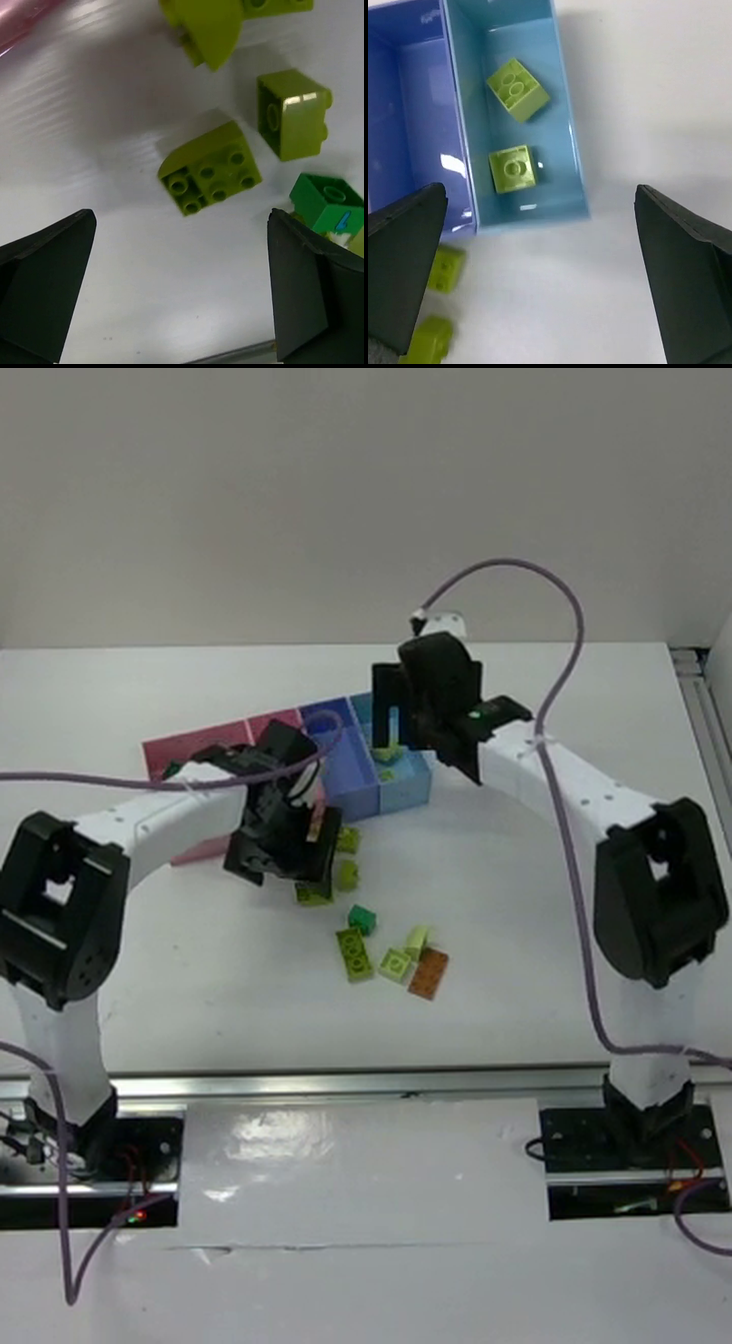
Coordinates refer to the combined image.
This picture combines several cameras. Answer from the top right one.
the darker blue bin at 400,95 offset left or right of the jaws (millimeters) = left by 127
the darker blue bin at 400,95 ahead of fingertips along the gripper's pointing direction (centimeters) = 14.9
